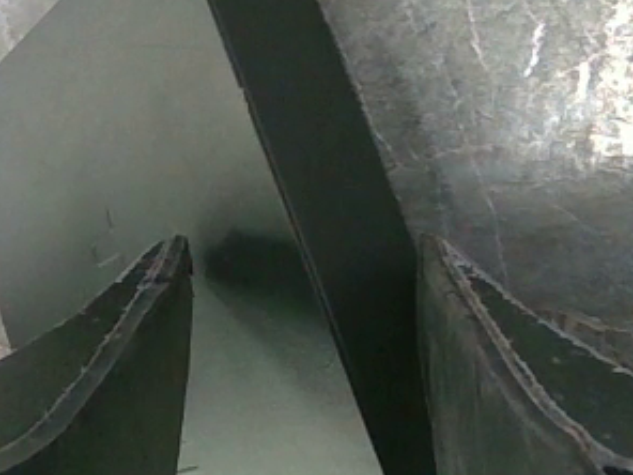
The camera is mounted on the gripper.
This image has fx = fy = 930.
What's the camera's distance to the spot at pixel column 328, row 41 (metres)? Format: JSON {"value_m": 0.158}
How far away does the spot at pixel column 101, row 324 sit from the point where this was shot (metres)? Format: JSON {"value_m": 0.106}
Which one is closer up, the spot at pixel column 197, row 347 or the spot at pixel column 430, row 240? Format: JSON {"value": "spot at pixel column 430, row 240"}
